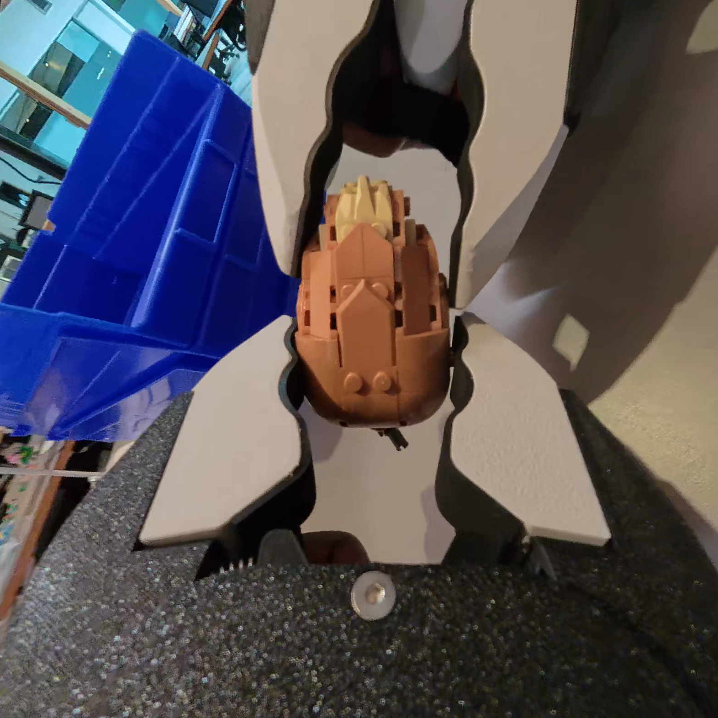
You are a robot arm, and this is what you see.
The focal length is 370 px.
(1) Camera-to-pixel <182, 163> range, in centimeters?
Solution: 31.4
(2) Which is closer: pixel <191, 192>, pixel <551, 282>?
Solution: pixel <551, 282>
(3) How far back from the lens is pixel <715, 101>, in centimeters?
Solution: 15.0
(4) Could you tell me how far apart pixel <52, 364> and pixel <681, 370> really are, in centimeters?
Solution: 28.8
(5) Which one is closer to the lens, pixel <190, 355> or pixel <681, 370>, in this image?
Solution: pixel <681, 370>
